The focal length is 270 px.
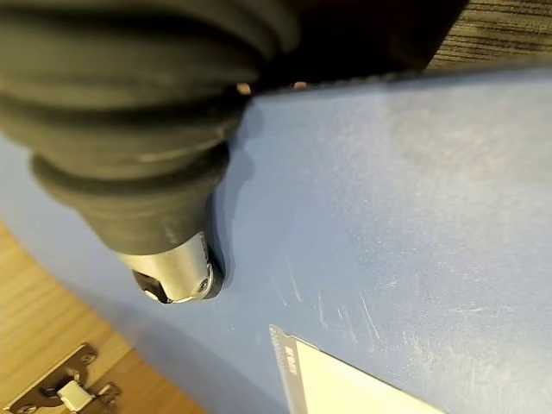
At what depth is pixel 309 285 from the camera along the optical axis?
102mm

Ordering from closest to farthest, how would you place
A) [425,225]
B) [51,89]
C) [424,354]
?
[51,89]
[425,225]
[424,354]

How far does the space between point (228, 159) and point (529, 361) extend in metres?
0.10

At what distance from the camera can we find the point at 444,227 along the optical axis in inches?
2.63

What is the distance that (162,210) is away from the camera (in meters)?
0.07

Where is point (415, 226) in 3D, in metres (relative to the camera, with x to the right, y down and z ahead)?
(0.039, 0.001, 0.070)

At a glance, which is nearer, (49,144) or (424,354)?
(49,144)

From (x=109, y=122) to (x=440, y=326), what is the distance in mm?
101

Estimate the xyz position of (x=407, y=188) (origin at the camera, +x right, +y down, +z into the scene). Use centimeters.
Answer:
(3.5, -0.8, 6.6)

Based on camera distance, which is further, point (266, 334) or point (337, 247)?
point (266, 334)

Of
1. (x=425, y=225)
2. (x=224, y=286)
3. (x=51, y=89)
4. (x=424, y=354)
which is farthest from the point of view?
(x=224, y=286)

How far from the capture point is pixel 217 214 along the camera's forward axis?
0.324ft

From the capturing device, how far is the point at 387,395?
0.12m

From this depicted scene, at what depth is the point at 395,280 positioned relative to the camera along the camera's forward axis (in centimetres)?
8.1

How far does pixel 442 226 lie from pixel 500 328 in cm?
3.4

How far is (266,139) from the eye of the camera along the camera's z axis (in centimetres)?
6.8

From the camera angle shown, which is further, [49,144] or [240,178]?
[240,178]

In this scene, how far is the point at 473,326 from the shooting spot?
0.08 meters

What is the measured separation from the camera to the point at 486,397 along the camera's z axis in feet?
0.31

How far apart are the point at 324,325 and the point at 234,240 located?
0.05m

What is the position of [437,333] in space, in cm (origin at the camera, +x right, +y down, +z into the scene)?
(5.5, 3.5, 8.6)

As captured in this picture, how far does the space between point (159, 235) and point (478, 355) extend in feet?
0.34

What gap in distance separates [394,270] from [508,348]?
38mm
